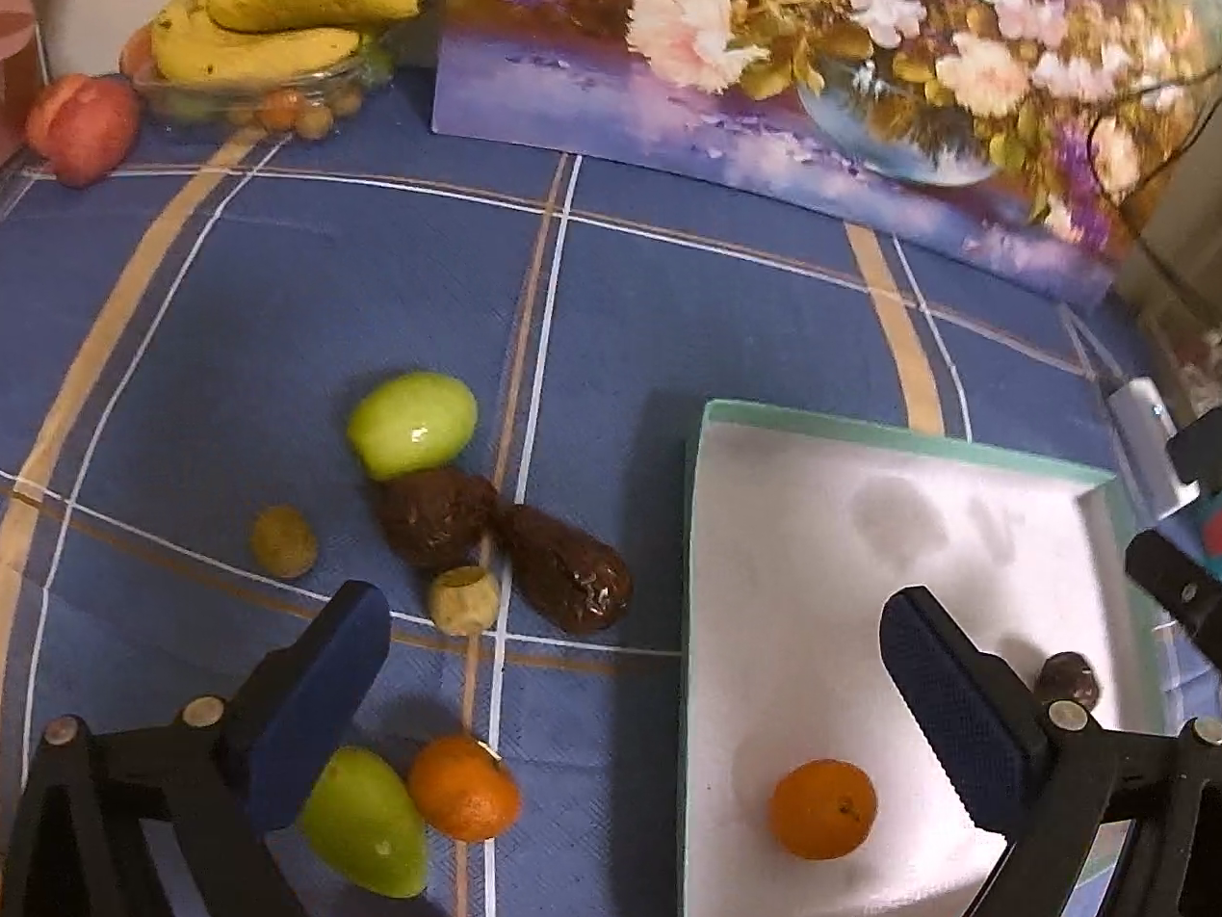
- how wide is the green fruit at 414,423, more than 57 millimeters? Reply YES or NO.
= NO.
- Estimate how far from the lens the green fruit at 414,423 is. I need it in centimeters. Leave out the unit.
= 20.1
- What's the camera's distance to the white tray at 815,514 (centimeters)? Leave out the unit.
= 25.3
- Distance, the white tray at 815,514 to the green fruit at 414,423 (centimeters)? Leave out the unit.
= 17.3
